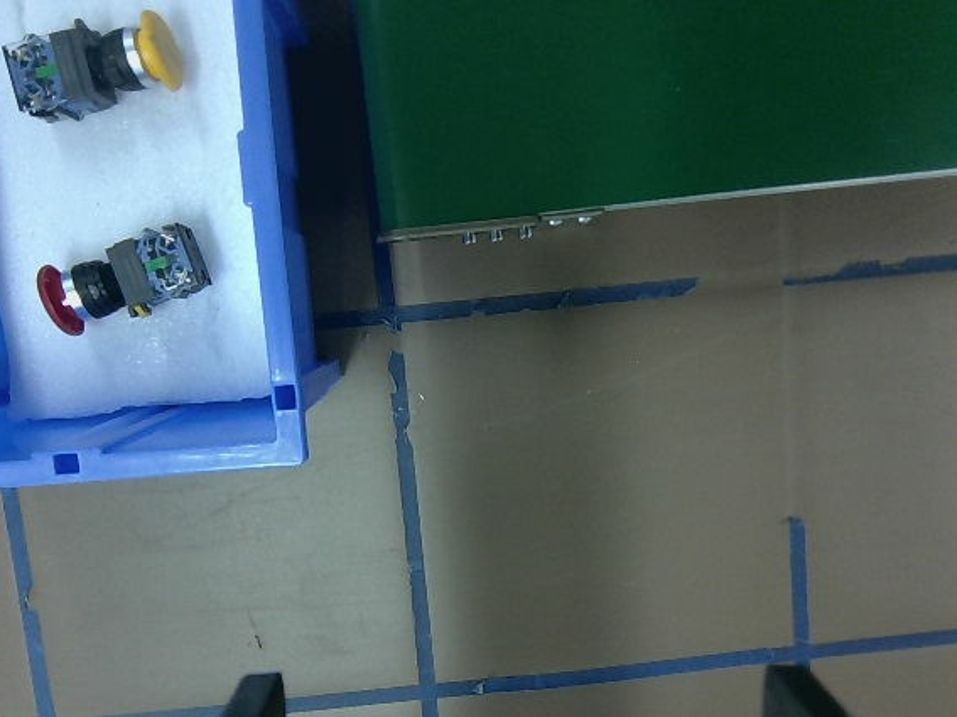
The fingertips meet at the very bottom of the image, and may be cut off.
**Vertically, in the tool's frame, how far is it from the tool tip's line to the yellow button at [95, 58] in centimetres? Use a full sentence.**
In the gripper's frame, the yellow button at [95, 58]'s up/down displacement from the approach line is 20.5 cm up.

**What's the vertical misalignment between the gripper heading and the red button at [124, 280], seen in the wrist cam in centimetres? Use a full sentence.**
According to the wrist camera, the red button at [124, 280] sits relative to the claw's center line at 9.5 cm up.

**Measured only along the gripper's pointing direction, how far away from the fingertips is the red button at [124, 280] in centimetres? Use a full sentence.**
Only counting the approach direction, the red button at [124, 280] is forward of the fingertip plane by 25.1 cm.

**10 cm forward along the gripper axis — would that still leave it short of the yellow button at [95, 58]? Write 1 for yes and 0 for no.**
1

